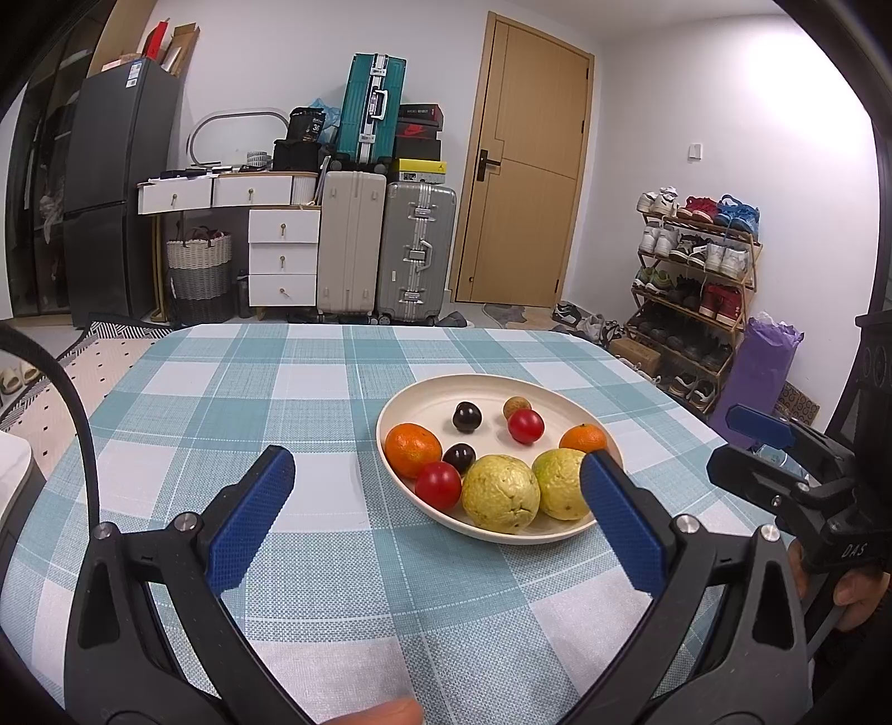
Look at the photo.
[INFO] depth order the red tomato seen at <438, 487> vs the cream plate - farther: the cream plate
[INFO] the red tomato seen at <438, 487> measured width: 33 millimeters
